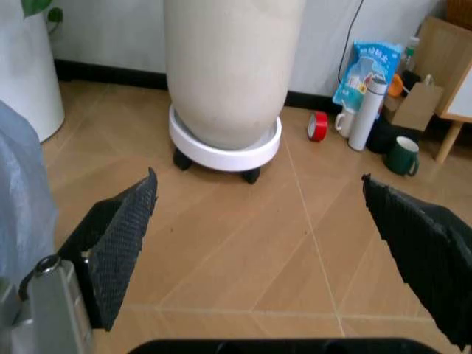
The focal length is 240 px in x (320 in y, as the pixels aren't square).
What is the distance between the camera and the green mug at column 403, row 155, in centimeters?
89.5 centimeters.
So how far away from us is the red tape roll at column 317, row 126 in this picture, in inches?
38.0 inches.
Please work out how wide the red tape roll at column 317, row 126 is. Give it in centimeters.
8.2 centimeters.
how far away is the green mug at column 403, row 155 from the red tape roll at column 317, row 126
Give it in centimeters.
32.9 centimeters.
